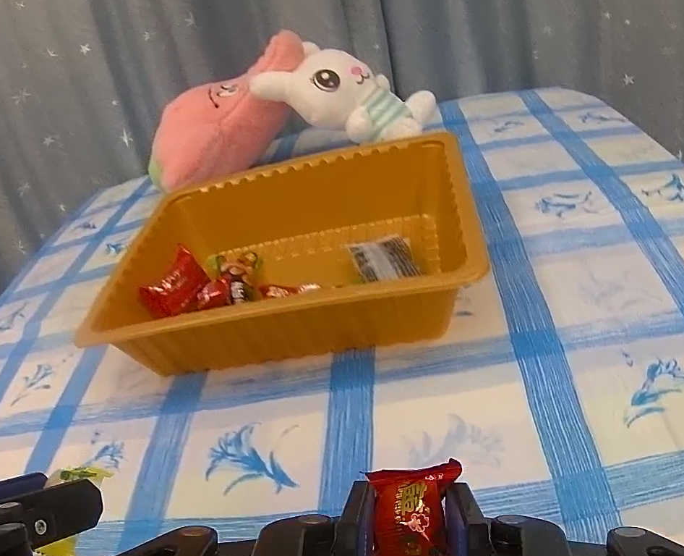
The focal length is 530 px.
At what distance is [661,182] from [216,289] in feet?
1.300

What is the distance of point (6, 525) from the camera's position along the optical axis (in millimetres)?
109

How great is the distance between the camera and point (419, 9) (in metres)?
0.727

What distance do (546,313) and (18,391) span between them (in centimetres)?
44.4

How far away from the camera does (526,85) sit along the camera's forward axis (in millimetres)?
803

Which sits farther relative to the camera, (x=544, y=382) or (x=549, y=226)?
(x=549, y=226)

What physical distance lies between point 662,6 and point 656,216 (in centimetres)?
53.4

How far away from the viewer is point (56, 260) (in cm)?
64.5

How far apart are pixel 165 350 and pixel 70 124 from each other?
69.7cm

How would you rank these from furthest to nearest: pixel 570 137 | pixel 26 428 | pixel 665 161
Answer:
pixel 570 137, pixel 665 161, pixel 26 428

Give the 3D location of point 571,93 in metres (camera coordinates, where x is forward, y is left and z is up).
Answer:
(0.710, -0.323, 0.282)

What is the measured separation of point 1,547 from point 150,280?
33.4cm

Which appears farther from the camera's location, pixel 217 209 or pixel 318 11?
pixel 318 11

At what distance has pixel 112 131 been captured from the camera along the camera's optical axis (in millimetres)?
847

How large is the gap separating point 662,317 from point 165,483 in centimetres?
32.4

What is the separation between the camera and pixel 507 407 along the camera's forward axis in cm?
27.6

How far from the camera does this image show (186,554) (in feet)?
0.251

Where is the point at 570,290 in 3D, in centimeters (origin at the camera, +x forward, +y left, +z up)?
(34.4, -15.4, -0.5)

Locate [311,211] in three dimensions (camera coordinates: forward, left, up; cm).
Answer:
(47.8, 2.7, 5.9)

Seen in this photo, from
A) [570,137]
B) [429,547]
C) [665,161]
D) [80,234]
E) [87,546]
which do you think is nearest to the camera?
[429,547]

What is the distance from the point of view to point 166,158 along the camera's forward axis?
0.592m

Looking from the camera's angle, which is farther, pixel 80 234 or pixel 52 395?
pixel 80 234

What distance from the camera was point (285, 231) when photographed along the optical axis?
0.487 metres
